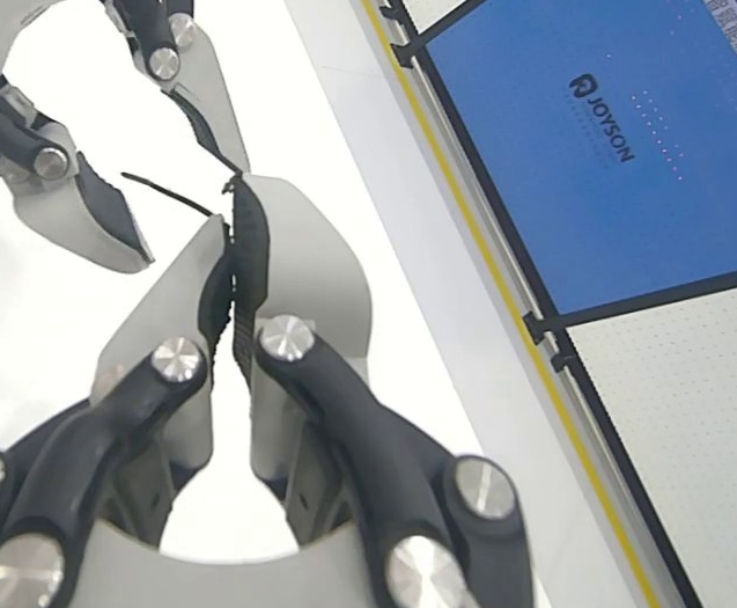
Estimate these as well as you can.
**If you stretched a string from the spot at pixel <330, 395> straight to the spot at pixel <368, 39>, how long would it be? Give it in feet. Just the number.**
7.9

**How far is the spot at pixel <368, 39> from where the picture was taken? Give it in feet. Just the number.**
7.2

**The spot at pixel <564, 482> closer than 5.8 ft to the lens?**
No

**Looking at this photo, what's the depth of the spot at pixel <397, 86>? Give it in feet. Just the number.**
7.4

